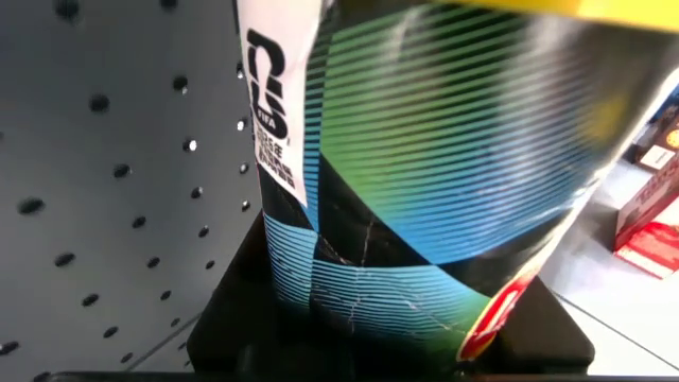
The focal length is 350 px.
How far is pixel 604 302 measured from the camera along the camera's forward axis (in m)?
0.31

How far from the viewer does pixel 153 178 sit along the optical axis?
5.24 inches

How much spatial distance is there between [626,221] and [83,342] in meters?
0.50

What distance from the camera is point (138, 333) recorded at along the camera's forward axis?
16.8 cm

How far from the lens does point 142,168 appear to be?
5.01 inches

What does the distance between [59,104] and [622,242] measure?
476mm

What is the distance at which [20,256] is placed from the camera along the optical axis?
0.11m

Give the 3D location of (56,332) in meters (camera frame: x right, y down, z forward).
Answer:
(-0.108, 0.052, 0.132)

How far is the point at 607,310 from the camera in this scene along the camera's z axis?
0.30 metres

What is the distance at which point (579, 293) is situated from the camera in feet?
1.03

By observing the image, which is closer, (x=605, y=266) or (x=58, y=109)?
(x=58, y=109)

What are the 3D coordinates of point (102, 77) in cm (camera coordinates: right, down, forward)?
(-7.0, -3.5, 10.2)

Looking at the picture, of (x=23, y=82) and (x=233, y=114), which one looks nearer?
(x=23, y=82)

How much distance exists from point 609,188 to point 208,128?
54.9 centimetres

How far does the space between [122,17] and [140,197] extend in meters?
0.06

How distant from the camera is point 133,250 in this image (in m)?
0.14
